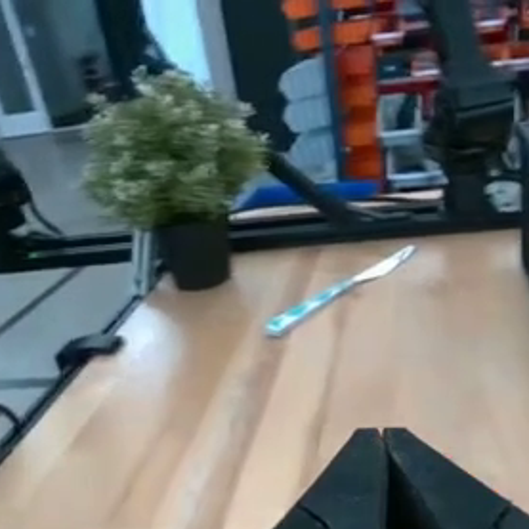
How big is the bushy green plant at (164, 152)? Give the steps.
Physical size ≈ 15.2 cm
Opposite edges: (93, 118), (239, 189)
Size in pixels = sqrt((239 - 93)^2 + (189 - 118)^2) = 162 px
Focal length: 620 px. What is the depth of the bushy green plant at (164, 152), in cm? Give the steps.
Distance from the camera = focal length * physical size / size in pixels = 620 * 15.2 / 162 = 58.2 cm
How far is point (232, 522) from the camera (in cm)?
35.5
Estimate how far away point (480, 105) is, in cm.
64.6
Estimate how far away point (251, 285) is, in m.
0.67
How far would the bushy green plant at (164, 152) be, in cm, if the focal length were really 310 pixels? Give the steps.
Distance from the camera = focal length * physical size / size in pixels = 310 * 15.2 / 162 = 29.1 cm
